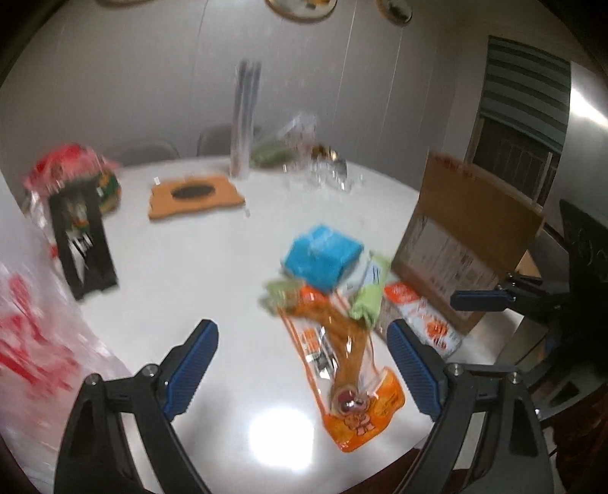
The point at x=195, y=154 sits 99.6 cm from the camera.
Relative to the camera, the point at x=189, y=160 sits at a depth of 64.8 cm.
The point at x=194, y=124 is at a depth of 90.7 cm.
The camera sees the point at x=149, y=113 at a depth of 75.5 cm.
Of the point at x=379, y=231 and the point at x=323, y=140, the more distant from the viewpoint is the point at x=323, y=140.
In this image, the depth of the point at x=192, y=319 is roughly 21.5 cm.
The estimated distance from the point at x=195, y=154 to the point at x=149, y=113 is 33.8 cm.
